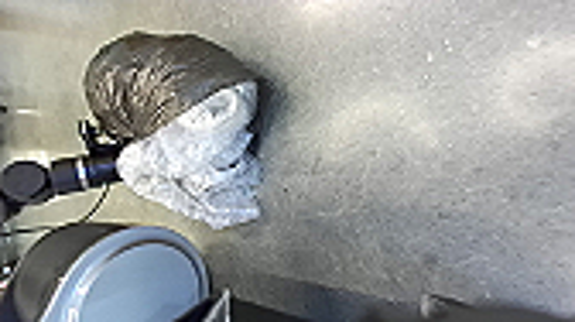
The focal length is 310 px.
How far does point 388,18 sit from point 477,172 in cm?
20.0

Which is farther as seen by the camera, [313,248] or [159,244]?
[313,248]

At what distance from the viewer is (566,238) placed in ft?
0.918

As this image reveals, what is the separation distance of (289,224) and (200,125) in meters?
0.209

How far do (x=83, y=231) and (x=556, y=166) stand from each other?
462mm

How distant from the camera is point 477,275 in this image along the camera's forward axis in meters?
0.330

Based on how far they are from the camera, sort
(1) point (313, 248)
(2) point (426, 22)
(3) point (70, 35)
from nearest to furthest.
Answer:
(2) point (426, 22) → (1) point (313, 248) → (3) point (70, 35)

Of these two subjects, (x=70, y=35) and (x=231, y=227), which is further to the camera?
(x=70, y=35)

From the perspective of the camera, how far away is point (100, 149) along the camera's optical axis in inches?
21.48

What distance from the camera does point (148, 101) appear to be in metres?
0.436

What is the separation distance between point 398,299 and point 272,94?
34.1cm

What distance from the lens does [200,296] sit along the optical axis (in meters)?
0.348

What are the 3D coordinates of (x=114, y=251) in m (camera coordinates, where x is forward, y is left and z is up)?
(0.281, 0.156, -0.083)

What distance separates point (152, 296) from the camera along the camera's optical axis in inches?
11.81

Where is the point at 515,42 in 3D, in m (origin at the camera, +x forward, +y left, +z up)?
(0.290, -0.214, 0.111)

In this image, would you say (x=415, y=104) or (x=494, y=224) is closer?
(x=494, y=224)

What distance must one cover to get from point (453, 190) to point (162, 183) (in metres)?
0.397

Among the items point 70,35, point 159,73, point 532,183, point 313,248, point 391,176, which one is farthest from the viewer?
point 70,35

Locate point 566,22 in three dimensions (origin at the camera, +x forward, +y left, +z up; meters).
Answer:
(0.266, -0.241, 0.120)

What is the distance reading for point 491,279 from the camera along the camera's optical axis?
0.323 metres

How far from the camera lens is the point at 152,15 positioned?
704mm

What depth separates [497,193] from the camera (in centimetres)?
31.0

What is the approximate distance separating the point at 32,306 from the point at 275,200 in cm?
32.1
